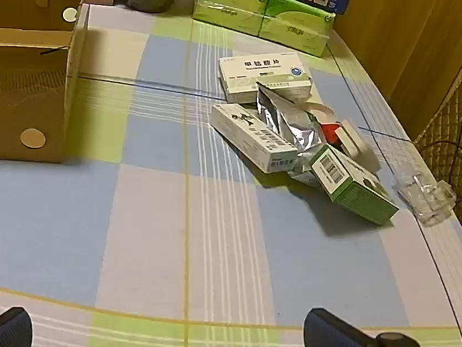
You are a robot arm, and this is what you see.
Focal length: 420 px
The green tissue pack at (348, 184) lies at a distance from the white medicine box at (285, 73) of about 253 millimeters.
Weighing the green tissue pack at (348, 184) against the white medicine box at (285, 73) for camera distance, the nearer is the green tissue pack.
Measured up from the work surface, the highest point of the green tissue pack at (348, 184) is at 73 millimeters.
